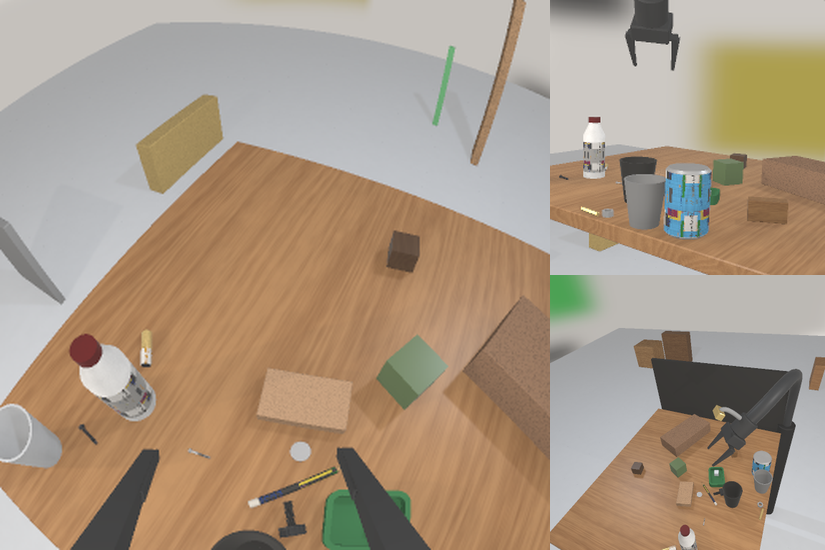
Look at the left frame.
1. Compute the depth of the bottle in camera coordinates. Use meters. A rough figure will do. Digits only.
0.35
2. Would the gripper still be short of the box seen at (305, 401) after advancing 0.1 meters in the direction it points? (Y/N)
Y
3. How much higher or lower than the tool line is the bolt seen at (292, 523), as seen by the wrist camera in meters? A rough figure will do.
down: 0.21
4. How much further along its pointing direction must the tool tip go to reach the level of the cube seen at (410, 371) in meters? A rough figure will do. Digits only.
0.23
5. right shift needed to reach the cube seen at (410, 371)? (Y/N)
Y
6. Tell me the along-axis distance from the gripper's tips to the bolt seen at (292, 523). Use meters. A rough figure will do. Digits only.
0.15
